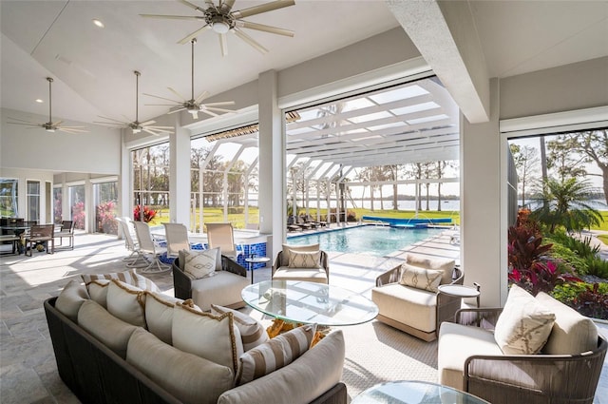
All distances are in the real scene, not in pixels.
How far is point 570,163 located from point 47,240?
426 inches

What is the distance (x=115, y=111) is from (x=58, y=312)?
785 centimetres

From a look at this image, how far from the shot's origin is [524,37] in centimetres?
305

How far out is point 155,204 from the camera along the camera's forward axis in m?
9.88

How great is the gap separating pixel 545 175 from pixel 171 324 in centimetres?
431

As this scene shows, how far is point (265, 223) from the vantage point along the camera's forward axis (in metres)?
5.82

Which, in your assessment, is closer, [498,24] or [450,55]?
[450,55]

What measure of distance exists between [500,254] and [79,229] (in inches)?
616

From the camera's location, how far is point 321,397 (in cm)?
125

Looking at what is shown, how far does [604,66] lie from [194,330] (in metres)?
4.47

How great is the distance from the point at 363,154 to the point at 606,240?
933 cm

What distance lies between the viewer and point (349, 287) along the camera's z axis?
4707 mm

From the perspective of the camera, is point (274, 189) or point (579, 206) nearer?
point (579, 206)

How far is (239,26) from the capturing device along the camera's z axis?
3.09 m

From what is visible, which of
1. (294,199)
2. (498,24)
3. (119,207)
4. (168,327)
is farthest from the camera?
(294,199)

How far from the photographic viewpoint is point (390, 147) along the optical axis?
10.9 metres

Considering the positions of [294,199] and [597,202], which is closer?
[597,202]

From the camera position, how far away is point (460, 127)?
3887mm

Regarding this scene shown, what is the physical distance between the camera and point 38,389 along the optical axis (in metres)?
2.24

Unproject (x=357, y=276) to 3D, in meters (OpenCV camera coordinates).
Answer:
(0.97, 1.34, 5.34)

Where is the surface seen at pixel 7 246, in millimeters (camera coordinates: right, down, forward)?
(-9413, 1416, 9391)

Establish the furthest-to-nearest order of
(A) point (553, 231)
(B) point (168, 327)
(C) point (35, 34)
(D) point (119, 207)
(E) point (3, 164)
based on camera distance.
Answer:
(D) point (119, 207), (E) point (3, 164), (C) point (35, 34), (A) point (553, 231), (B) point (168, 327)

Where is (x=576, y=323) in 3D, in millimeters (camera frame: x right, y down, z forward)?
(1552, 693, 1688)
